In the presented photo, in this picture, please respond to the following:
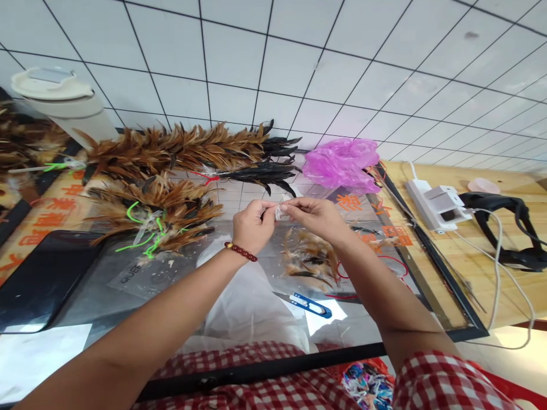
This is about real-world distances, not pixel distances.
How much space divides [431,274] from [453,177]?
1.841ft

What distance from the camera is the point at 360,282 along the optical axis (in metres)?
0.278

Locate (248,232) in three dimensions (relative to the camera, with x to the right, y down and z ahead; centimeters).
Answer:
(-3.7, 5.4, 27.7)

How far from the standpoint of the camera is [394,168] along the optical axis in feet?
2.159

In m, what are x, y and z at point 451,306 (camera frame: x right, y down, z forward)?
(0.350, 0.265, 0.360)

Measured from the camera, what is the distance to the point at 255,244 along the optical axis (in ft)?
0.926

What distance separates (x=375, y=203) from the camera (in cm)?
51.9

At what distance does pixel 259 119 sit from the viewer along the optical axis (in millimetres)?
453

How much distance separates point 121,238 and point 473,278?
749 millimetres

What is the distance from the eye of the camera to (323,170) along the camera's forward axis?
17.83 inches

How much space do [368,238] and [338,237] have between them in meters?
0.197

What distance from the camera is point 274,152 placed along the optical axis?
0.479 metres

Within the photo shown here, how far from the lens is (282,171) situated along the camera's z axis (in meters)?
0.419

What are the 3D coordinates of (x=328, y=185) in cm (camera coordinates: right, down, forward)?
(13.7, -6.3, 46.3)

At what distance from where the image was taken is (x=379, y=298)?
0.263 meters
